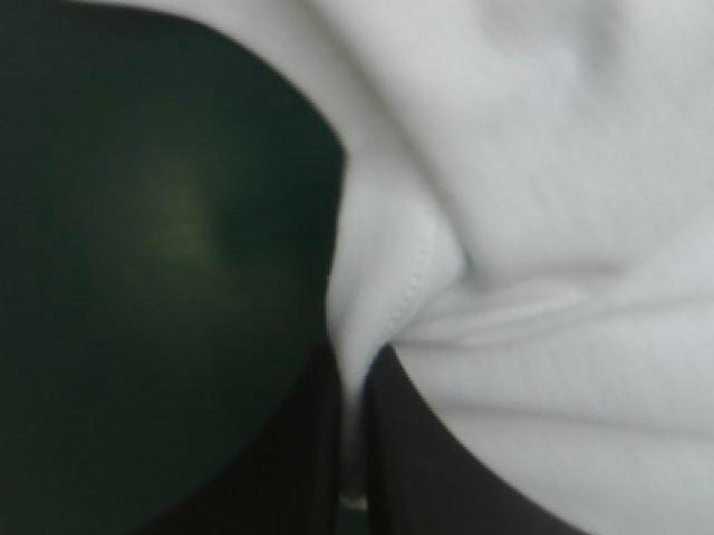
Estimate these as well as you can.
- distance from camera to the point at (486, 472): 7 centimetres
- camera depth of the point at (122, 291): 14 centimetres
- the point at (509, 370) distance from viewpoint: 13 centimetres
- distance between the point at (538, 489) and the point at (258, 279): 9 centimetres
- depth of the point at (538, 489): 14 centimetres
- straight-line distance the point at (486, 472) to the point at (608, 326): 7 centimetres
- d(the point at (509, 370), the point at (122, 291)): 10 centimetres
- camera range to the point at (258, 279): 14 centimetres
